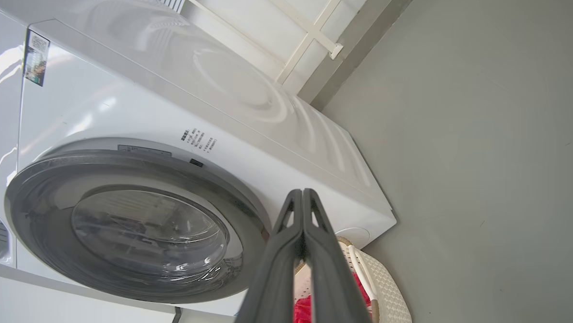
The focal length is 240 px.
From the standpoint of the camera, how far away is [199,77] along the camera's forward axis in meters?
0.409

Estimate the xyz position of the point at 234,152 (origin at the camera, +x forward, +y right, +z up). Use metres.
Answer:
(0.353, -0.076, 0.014)

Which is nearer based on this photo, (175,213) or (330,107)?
(175,213)

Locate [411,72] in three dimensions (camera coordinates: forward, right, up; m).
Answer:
(0.681, 0.371, 0.263)

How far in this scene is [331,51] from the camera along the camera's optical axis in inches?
38.66

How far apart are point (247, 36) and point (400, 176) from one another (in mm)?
842

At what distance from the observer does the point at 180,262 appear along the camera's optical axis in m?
0.551

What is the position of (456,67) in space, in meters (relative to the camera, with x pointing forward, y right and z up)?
(0.545, 0.410, 0.225)

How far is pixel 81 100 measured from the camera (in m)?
0.294

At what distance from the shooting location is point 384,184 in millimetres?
586

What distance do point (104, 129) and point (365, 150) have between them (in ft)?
2.040

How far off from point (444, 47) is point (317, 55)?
547 mm

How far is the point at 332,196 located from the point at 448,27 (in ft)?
1.974

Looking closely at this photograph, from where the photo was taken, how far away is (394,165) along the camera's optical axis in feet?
1.928

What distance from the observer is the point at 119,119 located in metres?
0.312

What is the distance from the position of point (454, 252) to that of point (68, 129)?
0.615m

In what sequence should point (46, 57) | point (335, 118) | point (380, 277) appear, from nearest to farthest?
point (46, 57)
point (380, 277)
point (335, 118)

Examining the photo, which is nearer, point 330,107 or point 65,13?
point 65,13

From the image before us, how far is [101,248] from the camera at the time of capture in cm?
48.6

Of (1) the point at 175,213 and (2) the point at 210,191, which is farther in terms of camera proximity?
(1) the point at 175,213

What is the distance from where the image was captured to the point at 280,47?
3.393ft

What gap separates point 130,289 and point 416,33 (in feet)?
3.474

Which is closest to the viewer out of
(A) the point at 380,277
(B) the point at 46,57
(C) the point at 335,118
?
(B) the point at 46,57
